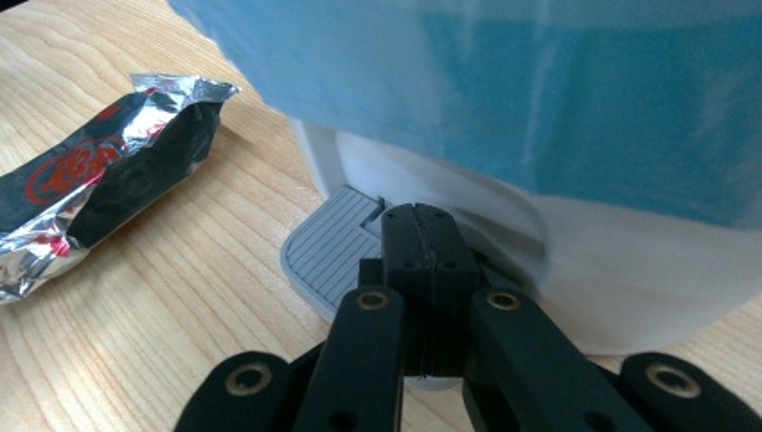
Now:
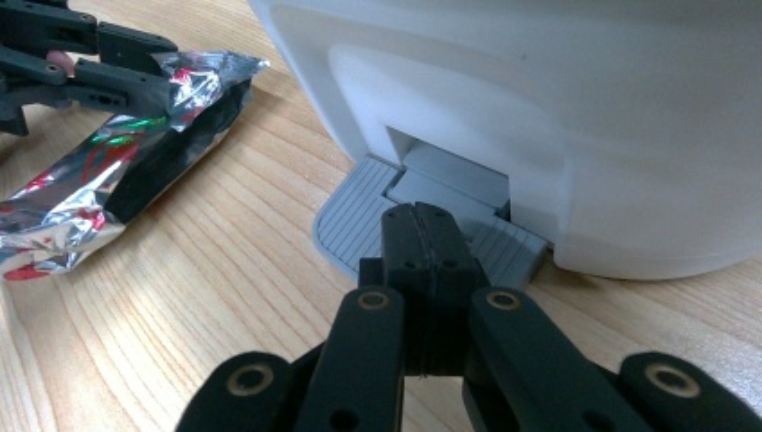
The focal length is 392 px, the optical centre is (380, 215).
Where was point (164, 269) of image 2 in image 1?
[130, 307]
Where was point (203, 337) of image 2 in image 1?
[174, 386]
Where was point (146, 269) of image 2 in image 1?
[109, 306]
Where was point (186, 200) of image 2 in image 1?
[158, 235]
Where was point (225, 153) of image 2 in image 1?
[202, 190]
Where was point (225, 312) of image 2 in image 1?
[199, 359]
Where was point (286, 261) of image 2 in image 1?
[266, 311]
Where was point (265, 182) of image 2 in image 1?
[245, 227]
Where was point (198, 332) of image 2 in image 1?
[168, 379]
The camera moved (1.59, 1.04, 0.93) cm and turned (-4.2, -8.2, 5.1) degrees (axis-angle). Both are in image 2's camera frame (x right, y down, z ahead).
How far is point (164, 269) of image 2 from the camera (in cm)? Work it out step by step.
Match in image 1: (130, 307)
Lens distortion: small
With the camera's turn undone = (130, 307) rotated by (4.2, 8.2, -5.1) degrees = (213, 289)
Parallax in x = 213 - 164 = 49 px
Pixels from centre = 213 - 380 = -167 px
Depth = (focal length * move right - pixels from centre * move ahead) / parallax = (392 * 1.59 - (-167) * 0.93) / 49 = (623.28 - (-155.31)) / 49 = 778.59 / 49 = 15.9 cm
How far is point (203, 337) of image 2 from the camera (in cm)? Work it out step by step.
Match in image 1: (174, 386)
Lens distortion: small
With the camera's turn undone = (174, 386) rotated by (4.2, 8.2, -5.1) degrees = (259, 358)
Parallax in x = 259 - 203 = 56 px
Pixels from centre = 259 - 380 = -121 px
Depth = (focal length * move right - pixels from centre * move ahead) / parallax = (392 * 1.59 - (-121) * 0.93) / 56 = (623.28 - (-112.53)) / 56 = 735.81 / 56 = 13.1 cm
